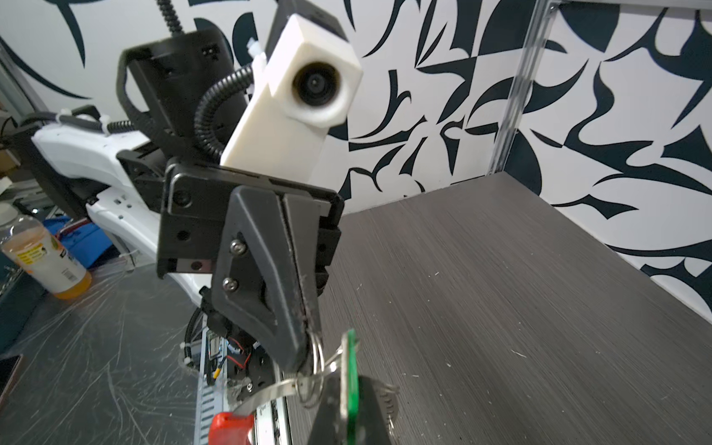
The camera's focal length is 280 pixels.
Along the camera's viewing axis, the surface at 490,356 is 46.1 centimetres out.
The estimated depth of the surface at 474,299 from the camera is 53.8 centimetres.
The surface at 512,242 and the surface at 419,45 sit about 45.7 centimetres from each other.
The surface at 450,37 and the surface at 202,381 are 79.7 centimetres apart.
